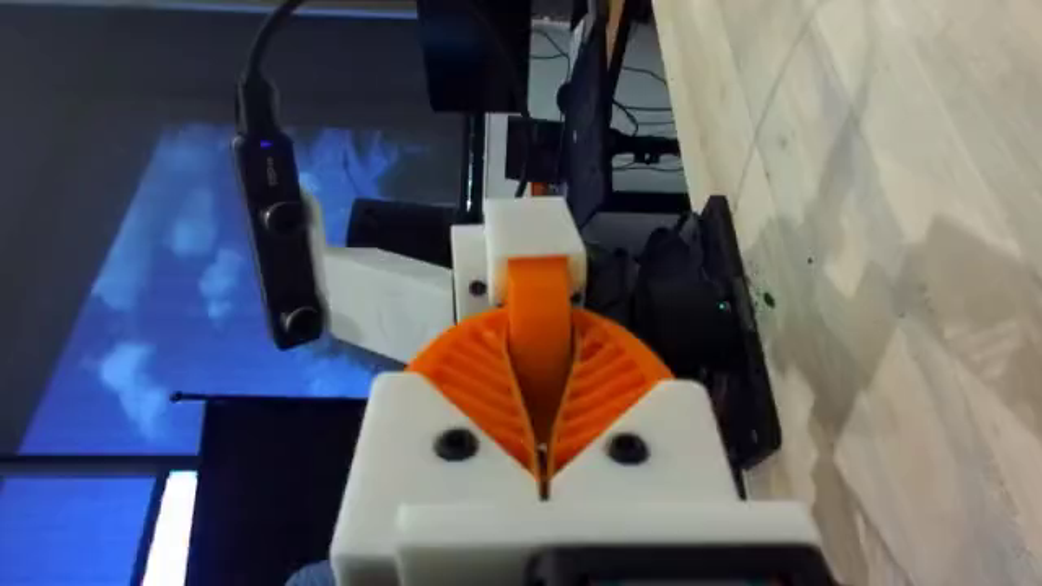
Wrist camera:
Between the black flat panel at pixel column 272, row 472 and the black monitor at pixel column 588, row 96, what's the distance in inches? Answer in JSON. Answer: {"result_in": 47.8}
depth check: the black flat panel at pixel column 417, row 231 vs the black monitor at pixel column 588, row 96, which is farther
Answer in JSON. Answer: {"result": "black monitor"}
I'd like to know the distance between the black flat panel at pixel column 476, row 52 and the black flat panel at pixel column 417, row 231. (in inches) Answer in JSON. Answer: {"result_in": 66.4}
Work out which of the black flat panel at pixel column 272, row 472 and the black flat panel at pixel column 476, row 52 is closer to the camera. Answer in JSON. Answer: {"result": "black flat panel at pixel column 272, row 472"}
